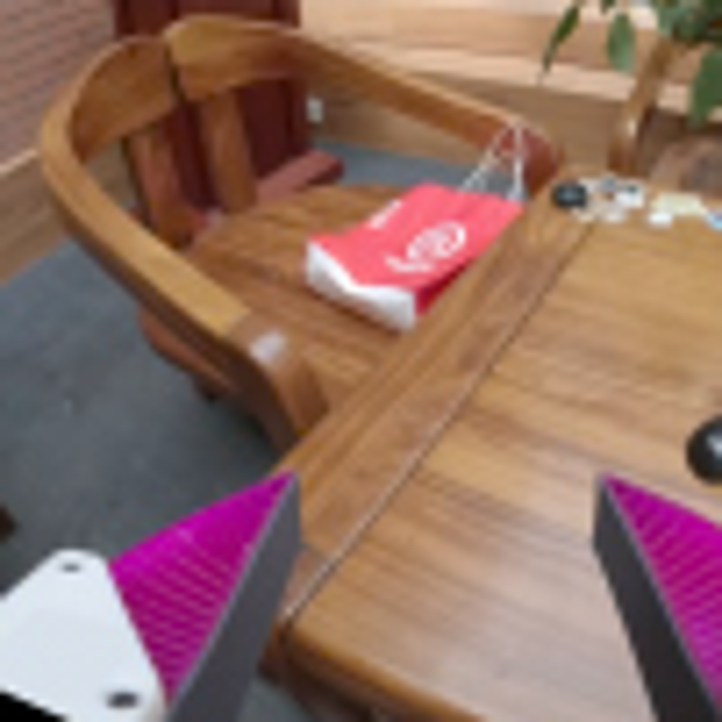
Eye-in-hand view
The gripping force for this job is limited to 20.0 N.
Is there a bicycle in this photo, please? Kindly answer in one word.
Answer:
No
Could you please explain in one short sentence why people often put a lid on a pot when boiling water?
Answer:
A lid keeps heat in, so the water boils sooner.
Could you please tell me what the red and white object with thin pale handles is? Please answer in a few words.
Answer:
A paper or gift bag
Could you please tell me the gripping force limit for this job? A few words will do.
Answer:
20.0 N
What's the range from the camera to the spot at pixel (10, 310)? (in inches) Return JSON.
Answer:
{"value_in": 66.7}
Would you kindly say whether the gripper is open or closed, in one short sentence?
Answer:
The gripper is open.
